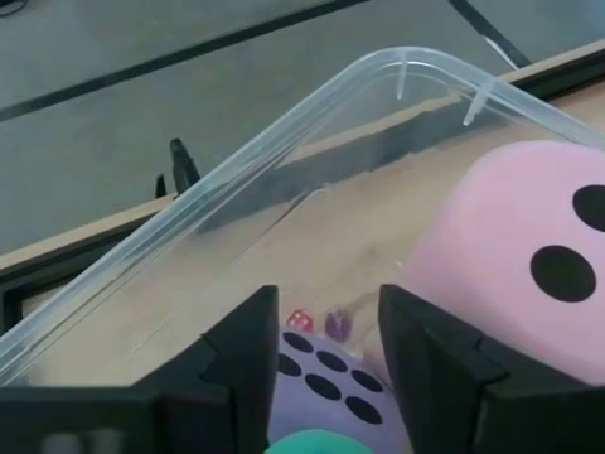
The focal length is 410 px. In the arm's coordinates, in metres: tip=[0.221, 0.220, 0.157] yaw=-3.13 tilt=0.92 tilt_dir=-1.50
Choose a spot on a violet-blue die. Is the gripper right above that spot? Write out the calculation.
Violet-blue die: pixel (324, 377)
Going straight down, the gripper lands at: (334, 377)
Gap right in the picture ≈ -0.004 m
Gap up in the picture ≈ 0.000 m
Picture right, in the arm's axes = (cos(yaw), sin(yaw)) = (cos(-3.13), sin(-3.13)) = (-1.000, -0.012)
Picture up, in the arm's axes = (-sin(yaw), cos(yaw)) = (0.012, -1.000)
Move = gap right × picture right + gap up × picture up = -0.004 × (-1.000, -0.012) + 0.000 × (0.012, -1.000) = (0.004, 0.000) m
New position = tip + move = (0.221, 0.220) + (0.004, 0.000) = (0.225, 0.220) m
Length of the move = √(0.004² + 0.000²) = 0.004 m
Lined up (within 0.02 m)? 0.004 < 0.02, so yes
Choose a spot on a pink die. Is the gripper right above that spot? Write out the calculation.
Pink die: pixel (557, 273)
Going straight down, the gripper lands at: (334, 377)
Gap right in the picture ≈ 0.062 m
Gap up in the picture ≈ 0.007 m
Picture right, in the arm's axes = (cos(yaw), sin(yaw)) = (cos(-3.13), sin(-3.13)) = (-1.000, -0.012)
Picture up, in the arm's axes = (-sin(yaw), cos(yaw)) = (0.012, -1.000)
Move = gap right × picture right + gap up × picture up = 0.062 × (-1.000, -0.012) + 0.007 × (0.012, -1.000) = (-0.062, -0.008) m
New position = tip + move = (0.221, 0.220) + (-0.062, -0.008) = (0.159, 0.212) m
Length of the move = √((-0.062)² + (-0.008)²) = 0.063 m
Lined up (within 0.02 m)? 0.063 ≥ 0.02, so no
